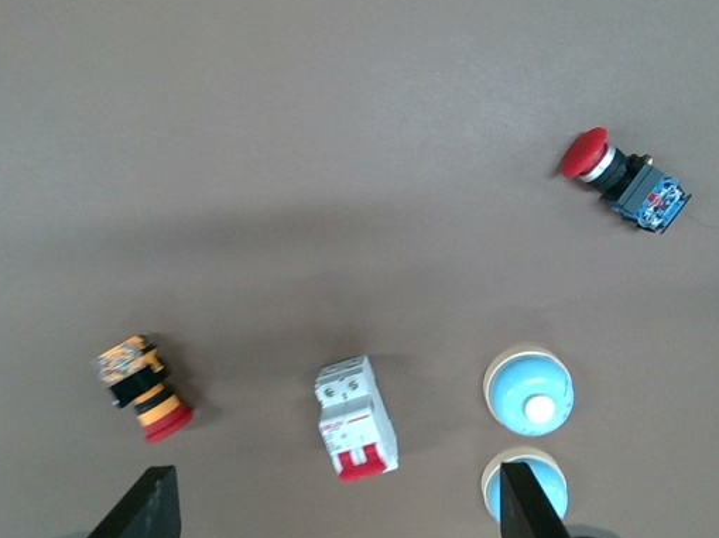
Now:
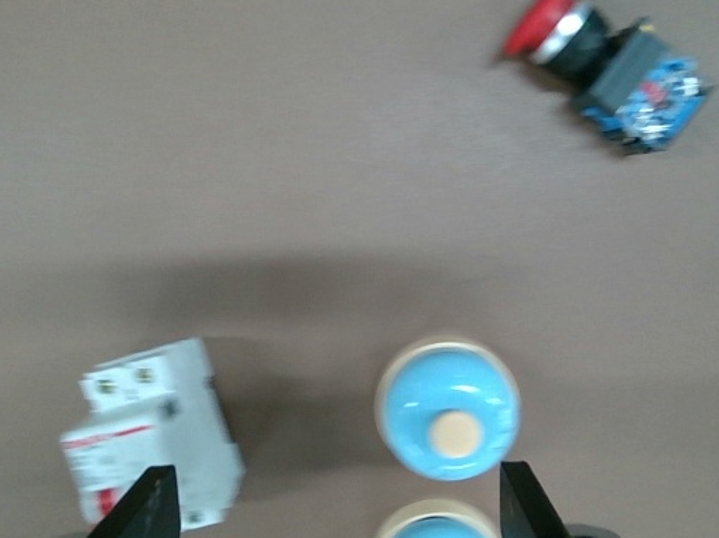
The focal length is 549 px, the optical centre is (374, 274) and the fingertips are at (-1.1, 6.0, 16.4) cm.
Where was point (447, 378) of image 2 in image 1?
[532, 375]
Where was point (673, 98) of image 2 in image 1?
[667, 202]
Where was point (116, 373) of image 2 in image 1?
[336, 384]
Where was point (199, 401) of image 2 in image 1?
[376, 395]
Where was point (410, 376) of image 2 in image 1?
[509, 374]
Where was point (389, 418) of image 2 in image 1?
[496, 400]
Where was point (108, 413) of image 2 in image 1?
[333, 408]
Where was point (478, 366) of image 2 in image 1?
[550, 367]
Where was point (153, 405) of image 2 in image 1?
[366, 403]
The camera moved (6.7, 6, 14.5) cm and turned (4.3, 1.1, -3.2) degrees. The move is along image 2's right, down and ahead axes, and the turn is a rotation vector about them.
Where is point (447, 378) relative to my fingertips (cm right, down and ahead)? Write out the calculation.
Same point in image 1: (532, 375)
Lens distortion: small
Without the rotation = (532, 375) rotated by (-4.3, -1.1, 3.2) degrees = (516, 426)
Disparity in x = 516 - 447 = 69 px
Pixels from centre = 516 - 374 = 142 px
Depth = (focal length × move right - pixels from centre × move ahead) / disparity = (549 × 6.7 - 142 × 14.5) / 69 = (3678.3 - 2059) / 69 = 1619.3 / 69 = 23.5 cm
Right of the camera = (x - centre x) × depth / focal length = (447 - 374) × 23.5 / 549 = 3.1 cm
Down from the camera = (y - centre y) × depth / focal length = (378 - 274) × 23.5 / 549 = 4.5 cm
Offset = (right, down, depth) - fingertips = (3.1, 4.5, 23.5) - (-1.1, 6.0, 16.4) = (4.2, -1.5, 7.1) cm
Between the fingers? no
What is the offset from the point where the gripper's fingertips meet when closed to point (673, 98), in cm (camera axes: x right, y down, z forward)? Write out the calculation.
Same point in image 1: (667, 202)
Lens distortion: small
Without the rotation = (667, 202) rotated by (-4.3, -1.1, 3.2) degrees = (654, 260)
Disparity in y = 260 - 98 = 162 px
Pixels from centre = 260 - 274 = -14 px
Depth = (focal length × move down - pixels from centre × move ahead) / disparity = (549 × 6 - (-14) × 14.5) / 162 = (3294 - (-203)) / 162 = 3497 / 162 = 21.6 cm
Right of the camera = (x - centre x) × depth / focal length = (673 - 374) × 21.6 / 549 = 11.8 cm
Down from the camera = (y - centre y) × depth / focal length = (98 - 274) × 21.6 / 549 = -6.9 cm
Offset = (right, down, depth) - fingertips = (11.8, -6.9, 21.6) - (-1.1, 6.0, 16.4) = (12.9, -12.9, 5.2) cm
Between the fingers? no
